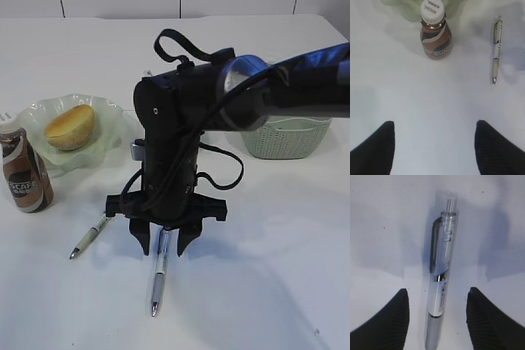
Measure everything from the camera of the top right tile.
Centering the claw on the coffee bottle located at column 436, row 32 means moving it 0.4 centimetres to the right and 4.5 centimetres up.
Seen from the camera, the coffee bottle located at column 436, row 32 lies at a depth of 28.3 centimetres.
